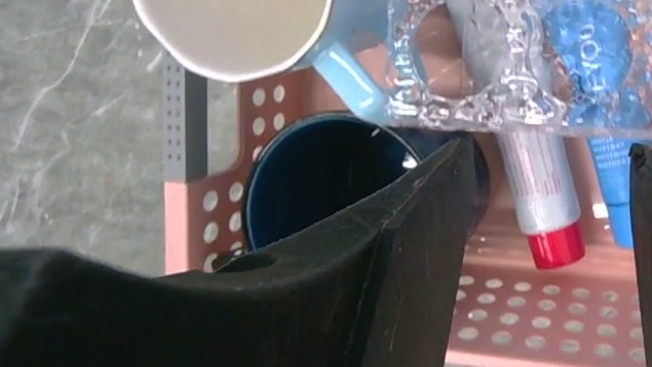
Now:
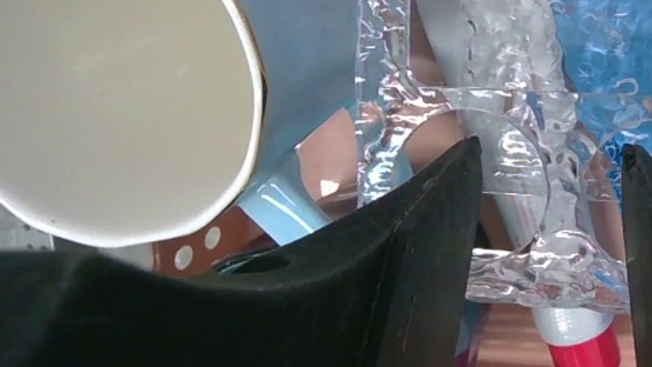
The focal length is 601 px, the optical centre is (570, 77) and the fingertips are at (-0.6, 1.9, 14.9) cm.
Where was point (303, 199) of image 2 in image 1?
[355, 60]
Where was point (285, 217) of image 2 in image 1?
[342, 70]
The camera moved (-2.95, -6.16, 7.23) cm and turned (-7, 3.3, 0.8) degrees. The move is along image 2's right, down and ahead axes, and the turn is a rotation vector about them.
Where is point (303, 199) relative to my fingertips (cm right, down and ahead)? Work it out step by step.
Same point in image 1: (355, 60)
Lens distortion: small
Corrected for the turn = (355, 60) rotated by (7, -3.3, -0.8) degrees = (312, -12)
Parallax in y = -12 - 199 = -211 px
Pixels from centre = -12 - 77 = -89 px
Depth = (focal length * move down - pixels from centre * move ahead) / parallax = (601 * (-6.16) - (-89) * 7.23) / (-211) = (-3702.16 - (-643.47)) / (-211) = -3058.69 / (-211) = 14.5 cm
Right of the camera = (x - centre x) * depth / focal length = (303 - 570) * 14.5 / 601 = -6.4 cm
Down from the camera = (y - centre y) * depth / focal length = (199 - 77) * 14.5 / 601 = 2.9 cm
Offset = (right, down, depth) - fingertips = (-6.4, 2.9, 14.5) - (-0.6, 1.9, 14.9) = (-5.8, 1.0, -0.4) cm
Between the fingers? no
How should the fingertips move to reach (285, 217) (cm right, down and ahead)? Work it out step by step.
Same point in image 1: (342, 70)
Lens distortion: small
Corrected for the turn = (342, 70) rotated by (7, -3.3, -0.8) degrees = (299, -1)
Parallax in y = -1 - 217 = -218 px
Pixels from centre = -1 - 77 = -78 px
Depth = (focal length * move down - pixels from centre * move ahead) / parallax = (601 * (-6.16) - (-78) * 7.23) / (-218) = (-3702.16 - (-563.94)) / (-218) = -3138.22 / (-218) = 14.4 cm
Right of the camera = (x - centre x) * depth / focal length = (285 - 570) * 14.4 / 601 = -6.8 cm
Down from the camera = (y - centre y) * depth / focal length = (217 - 77) * 14.4 / 601 = 3.4 cm
Offset = (right, down, depth) - fingertips = (-6.8, 3.4, 14.4) - (-0.6, 1.9, 14.9) = (-6.2, 1.5, -0.5) cm
Between the fingers? no
